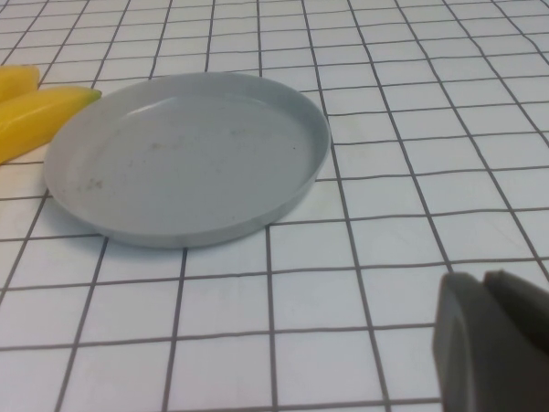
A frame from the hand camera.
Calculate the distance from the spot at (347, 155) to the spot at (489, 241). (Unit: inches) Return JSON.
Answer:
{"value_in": 5}
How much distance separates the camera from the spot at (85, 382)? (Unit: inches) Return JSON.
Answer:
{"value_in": 10}
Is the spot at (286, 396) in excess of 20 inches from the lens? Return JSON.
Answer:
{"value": false}
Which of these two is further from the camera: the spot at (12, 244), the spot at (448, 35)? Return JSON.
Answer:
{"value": "spot at (448, 35)"}
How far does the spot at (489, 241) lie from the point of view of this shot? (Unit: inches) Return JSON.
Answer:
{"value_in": 12}
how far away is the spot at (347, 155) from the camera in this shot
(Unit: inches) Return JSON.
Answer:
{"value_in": 15}
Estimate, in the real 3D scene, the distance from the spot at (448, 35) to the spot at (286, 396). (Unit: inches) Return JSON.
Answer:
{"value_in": 16}
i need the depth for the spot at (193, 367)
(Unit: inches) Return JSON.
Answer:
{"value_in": 10}
